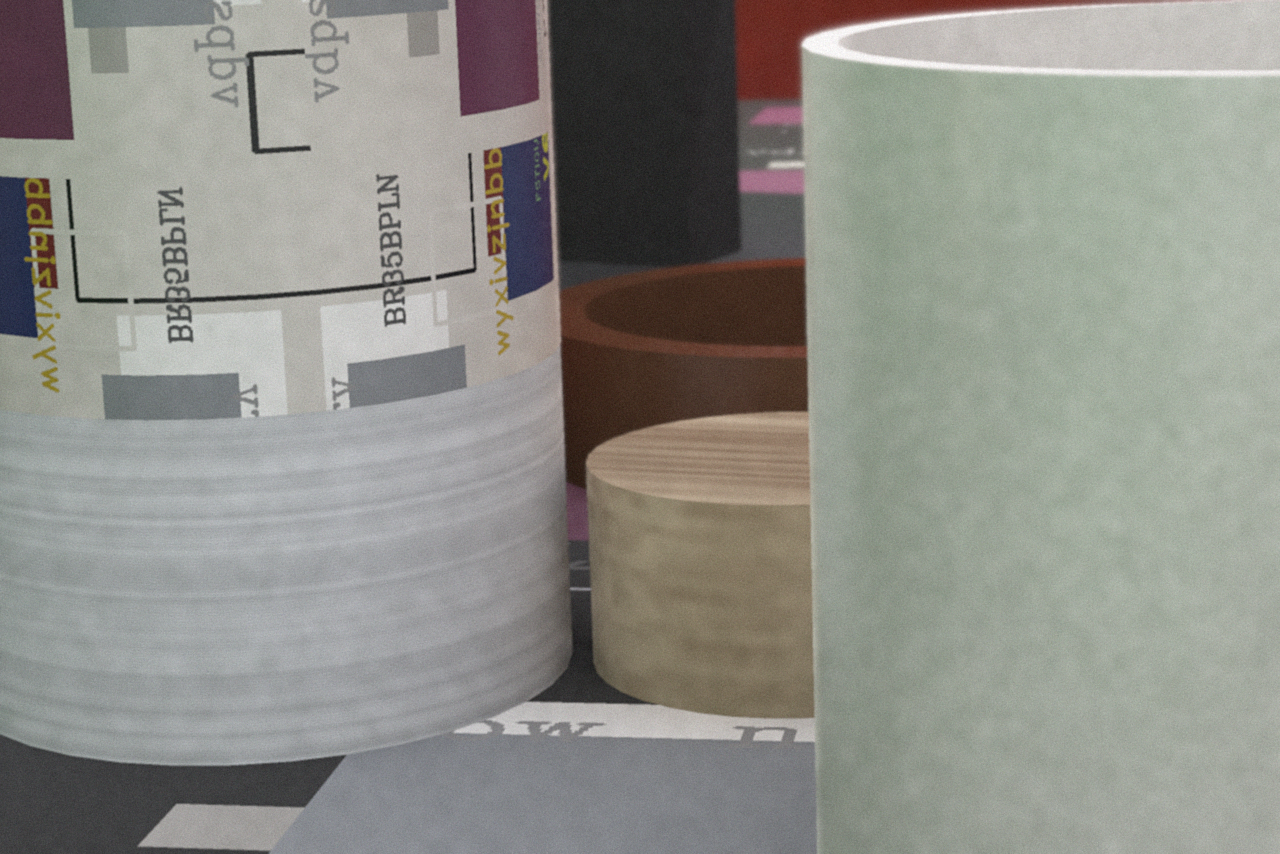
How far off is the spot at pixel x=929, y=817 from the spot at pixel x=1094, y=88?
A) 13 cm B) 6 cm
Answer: B)
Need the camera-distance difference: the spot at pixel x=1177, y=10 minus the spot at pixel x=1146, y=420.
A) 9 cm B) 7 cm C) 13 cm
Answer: B)
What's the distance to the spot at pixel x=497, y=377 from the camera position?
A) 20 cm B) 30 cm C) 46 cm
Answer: B)
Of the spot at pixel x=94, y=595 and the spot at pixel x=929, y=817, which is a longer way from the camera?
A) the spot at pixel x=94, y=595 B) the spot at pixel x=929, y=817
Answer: A)
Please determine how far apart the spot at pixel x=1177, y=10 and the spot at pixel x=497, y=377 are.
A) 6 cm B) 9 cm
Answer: B)
